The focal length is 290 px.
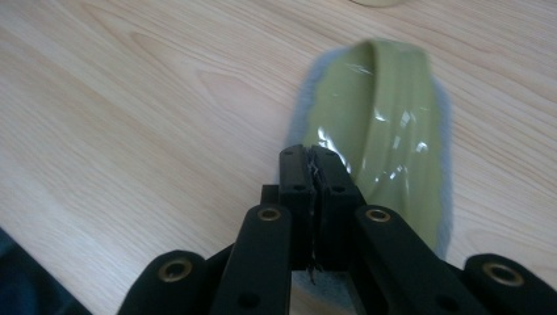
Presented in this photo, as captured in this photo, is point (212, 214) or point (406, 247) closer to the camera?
point (406, 247)

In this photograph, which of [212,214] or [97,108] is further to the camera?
[97,108]

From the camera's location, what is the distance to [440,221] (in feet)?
0.459

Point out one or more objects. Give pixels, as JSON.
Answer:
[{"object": "plate", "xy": [386, 131]}]

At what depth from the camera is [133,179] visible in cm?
14.6

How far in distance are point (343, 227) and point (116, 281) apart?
10.8 centimetres

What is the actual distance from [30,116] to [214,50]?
112mm

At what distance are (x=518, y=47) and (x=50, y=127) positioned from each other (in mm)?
303

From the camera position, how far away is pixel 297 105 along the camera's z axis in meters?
0.169

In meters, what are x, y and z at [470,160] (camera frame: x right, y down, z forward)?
(0.108, 0.002, 0.158)

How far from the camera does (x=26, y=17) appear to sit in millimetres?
193

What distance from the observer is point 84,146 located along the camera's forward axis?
6.03 inches

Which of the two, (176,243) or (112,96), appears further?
(112,96)

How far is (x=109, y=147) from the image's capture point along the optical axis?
15.4cm

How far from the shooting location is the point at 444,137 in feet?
0.539

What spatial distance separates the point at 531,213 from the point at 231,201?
0.506ft

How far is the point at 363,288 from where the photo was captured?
0.069m

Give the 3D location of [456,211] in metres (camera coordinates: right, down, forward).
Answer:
(0.091, 0.028, 0.145)
